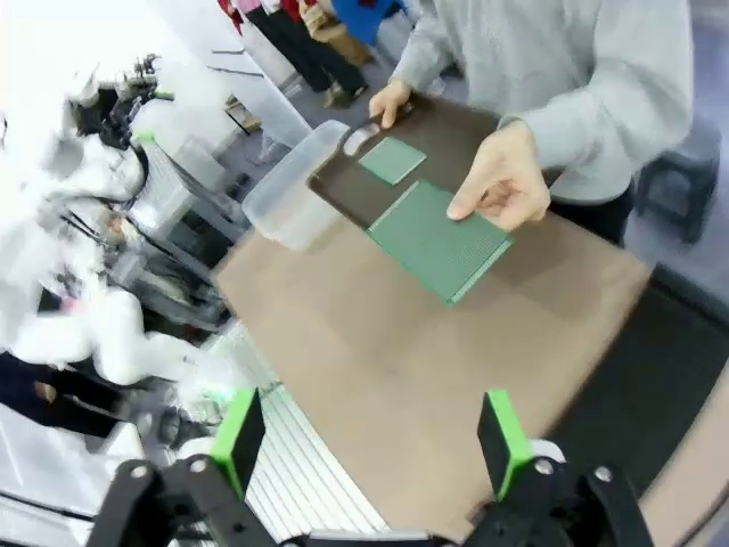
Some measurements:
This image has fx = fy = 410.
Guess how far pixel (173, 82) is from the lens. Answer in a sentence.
In this image, the depth of pixel (173, 82) is roughly 2.481 m.

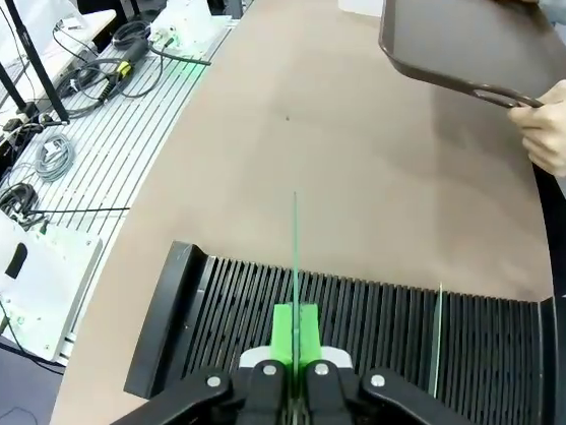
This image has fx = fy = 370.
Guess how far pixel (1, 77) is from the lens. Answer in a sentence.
In this image, the depth of pixel (1, 77) is roughly 0.739 m.

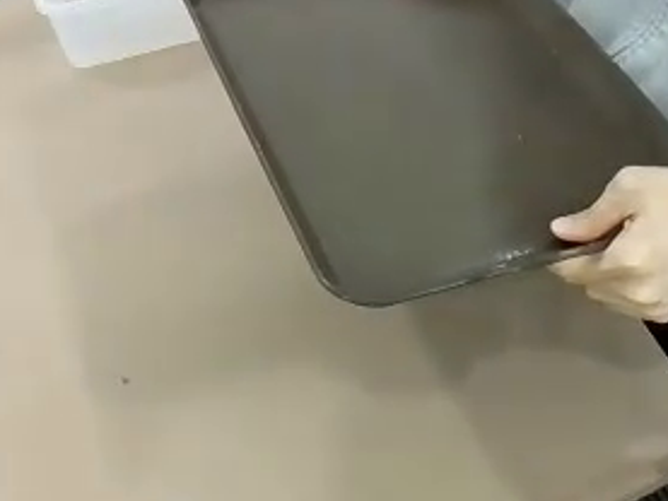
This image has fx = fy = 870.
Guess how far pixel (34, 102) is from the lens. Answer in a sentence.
In this image, the depth of pixel (34, 102) is roughly 0.883 m.

